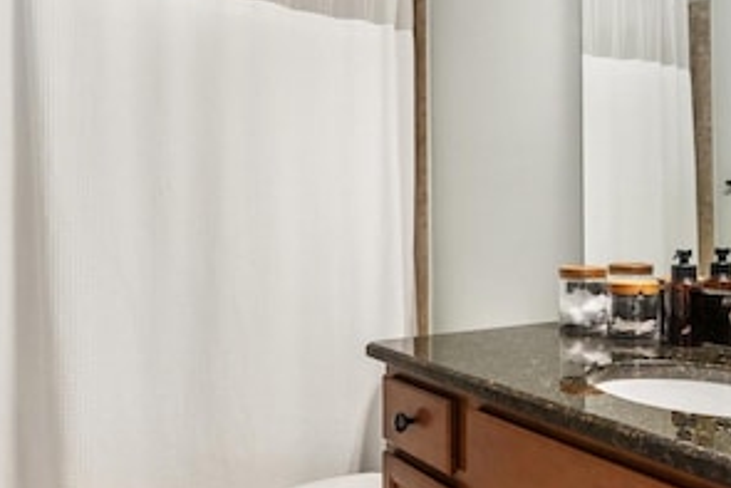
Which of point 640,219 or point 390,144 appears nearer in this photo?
point 640,219

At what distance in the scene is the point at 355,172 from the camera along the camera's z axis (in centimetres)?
225

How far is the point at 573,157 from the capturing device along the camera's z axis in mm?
1761

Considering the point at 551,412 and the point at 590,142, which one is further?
the point at 590,142

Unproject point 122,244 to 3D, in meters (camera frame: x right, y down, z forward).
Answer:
(-0.62, 0.00, 1.98)

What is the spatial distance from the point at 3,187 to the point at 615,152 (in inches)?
58.2

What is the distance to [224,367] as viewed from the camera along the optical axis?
2.11 metres

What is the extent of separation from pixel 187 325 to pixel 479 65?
1126 mm

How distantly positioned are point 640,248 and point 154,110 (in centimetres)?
134

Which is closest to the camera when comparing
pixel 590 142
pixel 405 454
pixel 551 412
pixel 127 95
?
pixel 551 412

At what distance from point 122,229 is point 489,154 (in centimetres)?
102

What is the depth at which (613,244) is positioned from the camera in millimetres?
1636

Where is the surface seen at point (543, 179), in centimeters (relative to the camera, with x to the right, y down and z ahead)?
(48, -17, 185)

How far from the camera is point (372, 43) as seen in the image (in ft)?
7.46

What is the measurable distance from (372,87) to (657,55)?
98 cm

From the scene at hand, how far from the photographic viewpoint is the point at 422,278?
7.90ft

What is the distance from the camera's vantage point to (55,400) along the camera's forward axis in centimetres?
190

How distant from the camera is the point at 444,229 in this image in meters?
2.30

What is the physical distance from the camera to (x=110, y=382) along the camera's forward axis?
197 centimetres

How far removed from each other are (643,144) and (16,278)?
156cm

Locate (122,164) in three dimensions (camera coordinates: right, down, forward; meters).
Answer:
(-0.62, -0.21, 1.98)

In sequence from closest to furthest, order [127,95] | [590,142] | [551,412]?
[551,412], [590,142], [127,95]

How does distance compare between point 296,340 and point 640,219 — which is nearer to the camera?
point 640,219
